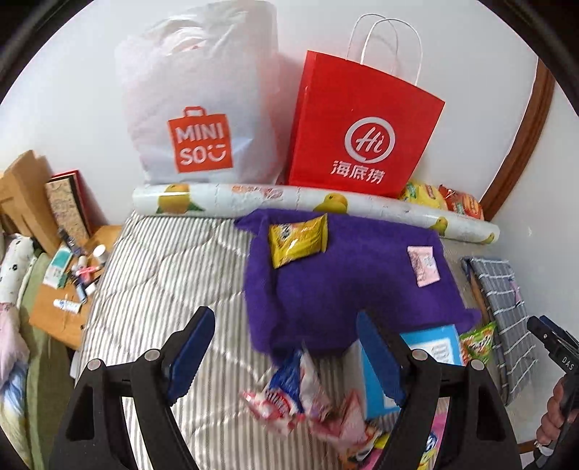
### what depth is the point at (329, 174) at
It's about 0.357 meters away.

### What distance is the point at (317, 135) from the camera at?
I'd say 0.298 meters.

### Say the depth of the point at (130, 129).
It's about 0.238 meters away.

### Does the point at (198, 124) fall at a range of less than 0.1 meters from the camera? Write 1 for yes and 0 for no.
0

